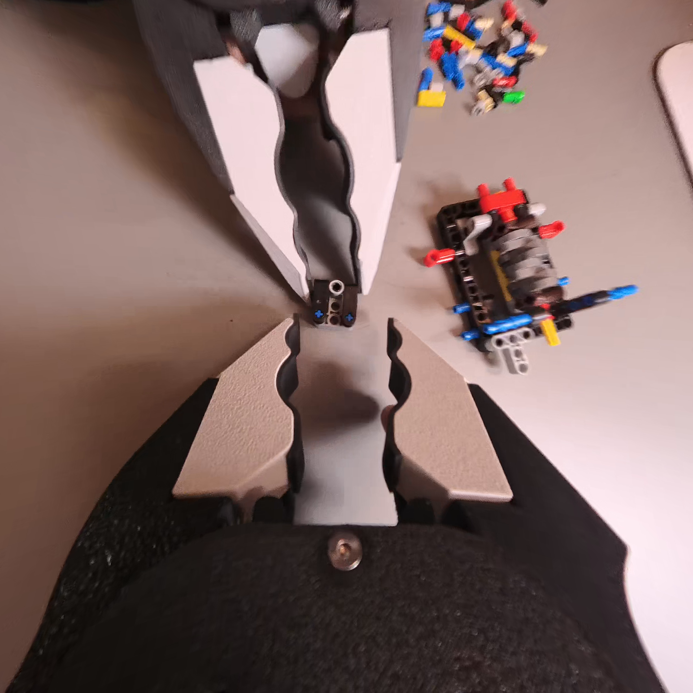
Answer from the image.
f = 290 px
Quick one: depth of point (163,338)?
approximately 15.9 cm

What is the distance between the camera and point (531,426)?
approximately 16.4 cm

How far away from the viewer does point (168,221) sit?
approximately 17.0 cm

Compare the depth of point (674,425) and point (602,103). Which is farther?
point (602,103)

What depth would a depth sensor at the camera report for point (353,301)?
approximately 15.4 cm

Guess how far point (163,273) is from the lens.
approximately 16.5 cm

How far do you reckon point (163,338) is from point (531,426)?
approximately 21.1 cm

